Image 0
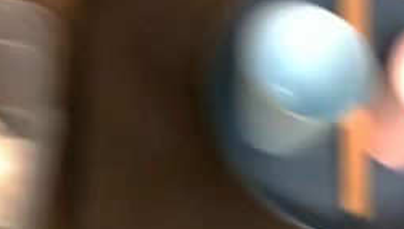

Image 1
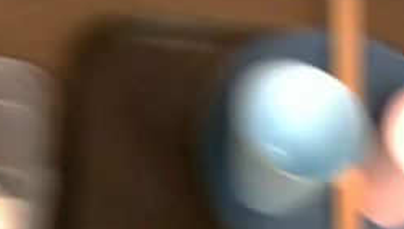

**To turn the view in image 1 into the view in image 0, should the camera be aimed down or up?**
Down.

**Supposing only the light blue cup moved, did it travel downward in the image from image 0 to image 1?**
Yes.

